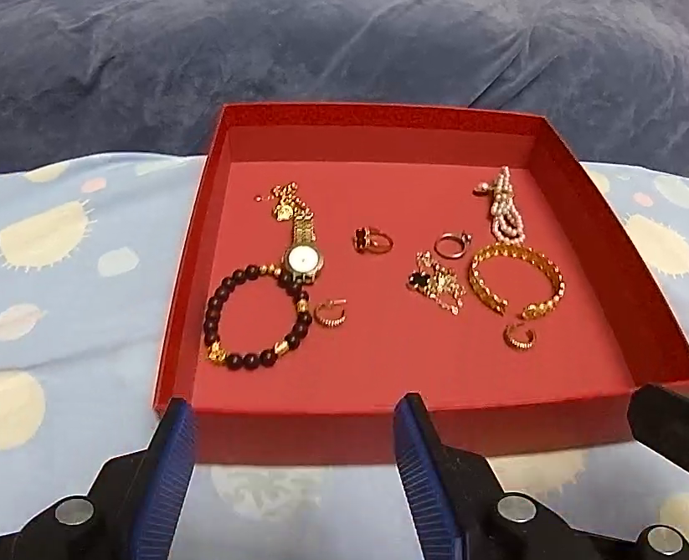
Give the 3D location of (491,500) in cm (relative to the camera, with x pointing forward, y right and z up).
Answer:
(8.3, 2.6, -3.8)

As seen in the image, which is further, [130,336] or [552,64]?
[552,64]

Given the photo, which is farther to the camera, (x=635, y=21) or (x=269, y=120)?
(x=635, y=21)

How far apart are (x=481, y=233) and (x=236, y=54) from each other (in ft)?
1.764

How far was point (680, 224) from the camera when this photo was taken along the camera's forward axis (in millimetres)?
373

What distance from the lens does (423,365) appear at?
256mm

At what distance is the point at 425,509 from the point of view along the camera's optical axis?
0.092 metres

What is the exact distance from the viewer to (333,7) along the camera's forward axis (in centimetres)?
71.0

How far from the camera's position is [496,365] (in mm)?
259

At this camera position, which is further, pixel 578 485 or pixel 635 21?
pixel 635 21

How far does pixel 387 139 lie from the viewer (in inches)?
14.39

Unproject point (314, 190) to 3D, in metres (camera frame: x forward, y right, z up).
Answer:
(0.351, -0.020, 0.061)

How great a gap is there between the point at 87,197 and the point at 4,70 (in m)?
0.552

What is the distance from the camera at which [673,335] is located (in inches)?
8.62

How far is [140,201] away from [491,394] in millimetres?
252

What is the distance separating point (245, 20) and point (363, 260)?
555 mm

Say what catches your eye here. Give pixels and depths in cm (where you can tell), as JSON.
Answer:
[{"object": "red tray", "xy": [655, 299], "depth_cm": 23.6}, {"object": "pearl string", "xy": [506, 217]}, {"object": "gold bangle", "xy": [514, 280]}, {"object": "gold watch", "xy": [300, 257], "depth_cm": 28.9}, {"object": "dark bead bracelet", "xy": [254, 321]}, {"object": "clover necklace", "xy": [433, 284]}]

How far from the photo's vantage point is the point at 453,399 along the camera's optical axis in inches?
9.57
